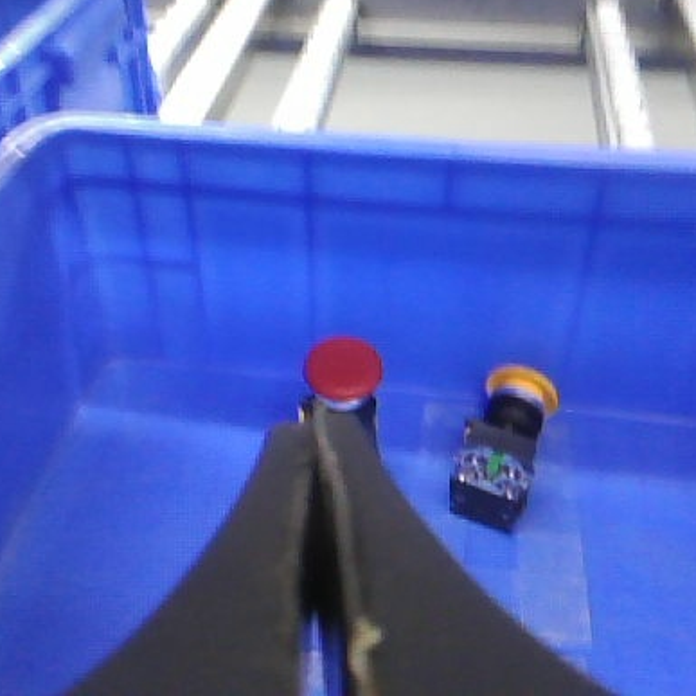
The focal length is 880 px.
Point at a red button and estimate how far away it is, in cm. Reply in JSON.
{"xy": [344, 365], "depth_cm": 40.0}
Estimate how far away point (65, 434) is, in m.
0.46
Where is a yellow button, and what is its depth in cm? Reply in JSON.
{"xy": [520, 380], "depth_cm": 43.8}
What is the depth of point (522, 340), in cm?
44.2
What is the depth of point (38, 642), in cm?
36.8
